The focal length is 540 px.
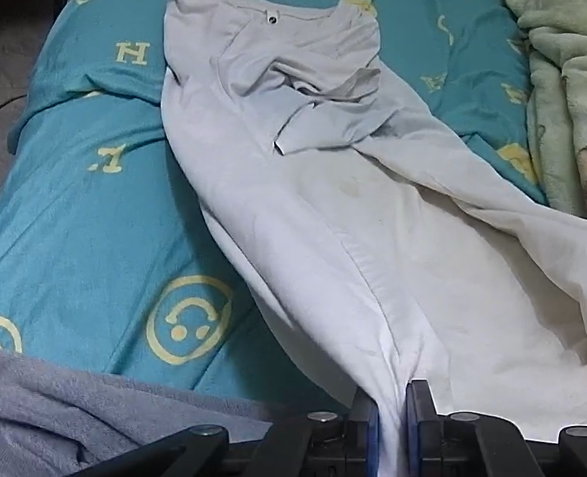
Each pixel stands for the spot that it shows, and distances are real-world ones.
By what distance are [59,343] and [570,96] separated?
655 mm

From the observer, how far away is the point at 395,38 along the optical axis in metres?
0.780

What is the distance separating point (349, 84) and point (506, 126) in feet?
0.864

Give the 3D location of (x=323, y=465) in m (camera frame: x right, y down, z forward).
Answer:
(0.005, 0.044, 0.097)

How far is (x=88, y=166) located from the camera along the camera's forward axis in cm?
49.2

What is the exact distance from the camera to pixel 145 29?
647mm

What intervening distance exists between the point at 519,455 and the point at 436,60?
2.550 ft

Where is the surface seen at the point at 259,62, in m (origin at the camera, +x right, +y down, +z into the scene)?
(-0.043, -0.195, 0.578)

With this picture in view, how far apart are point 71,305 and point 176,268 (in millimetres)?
94

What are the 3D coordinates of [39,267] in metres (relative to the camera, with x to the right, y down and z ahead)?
(-0.221, 0.022, 0.426)

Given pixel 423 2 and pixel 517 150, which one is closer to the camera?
pixel 517 150

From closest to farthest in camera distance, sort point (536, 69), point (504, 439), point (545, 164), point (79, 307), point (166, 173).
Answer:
point (504, 439), point (79, 307), point (166, 173), point (545, 164), point (536, 69)

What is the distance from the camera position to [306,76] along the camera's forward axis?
1.897 ft

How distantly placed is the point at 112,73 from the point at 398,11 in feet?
1.657

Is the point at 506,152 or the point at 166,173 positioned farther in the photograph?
the point at 506,152

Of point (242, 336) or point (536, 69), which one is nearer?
point (242, 336)

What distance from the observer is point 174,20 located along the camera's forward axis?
2.068ft

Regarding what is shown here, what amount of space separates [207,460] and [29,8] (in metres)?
1.552

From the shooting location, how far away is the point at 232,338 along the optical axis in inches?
16.36

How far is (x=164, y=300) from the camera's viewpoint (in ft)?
1.397

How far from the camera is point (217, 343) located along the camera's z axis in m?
0.412

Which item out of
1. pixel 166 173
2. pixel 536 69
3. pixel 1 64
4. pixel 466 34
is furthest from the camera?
pixel 1 64

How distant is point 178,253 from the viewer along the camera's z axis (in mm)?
450
